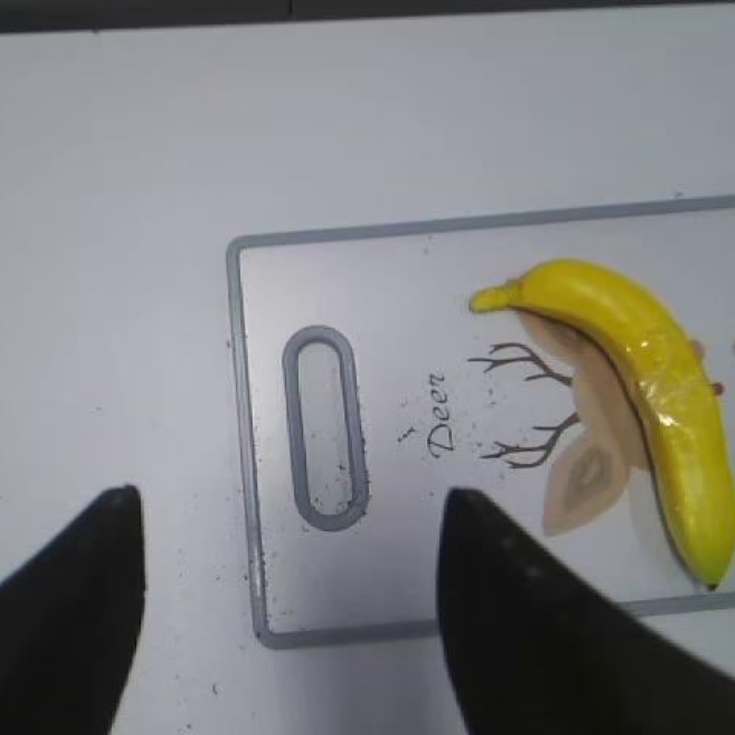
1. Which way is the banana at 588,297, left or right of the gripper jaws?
right
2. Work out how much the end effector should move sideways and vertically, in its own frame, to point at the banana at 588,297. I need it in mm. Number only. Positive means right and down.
154, 39
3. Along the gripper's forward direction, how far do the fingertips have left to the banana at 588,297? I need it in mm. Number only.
268
